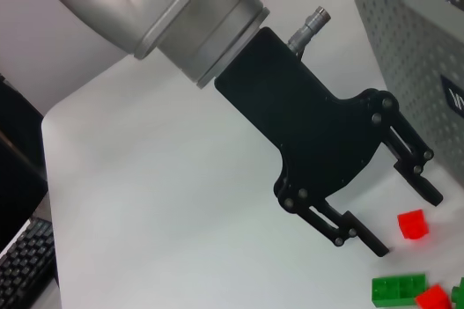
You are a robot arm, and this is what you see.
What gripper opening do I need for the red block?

About 16 mm.

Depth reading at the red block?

About 331 mm.

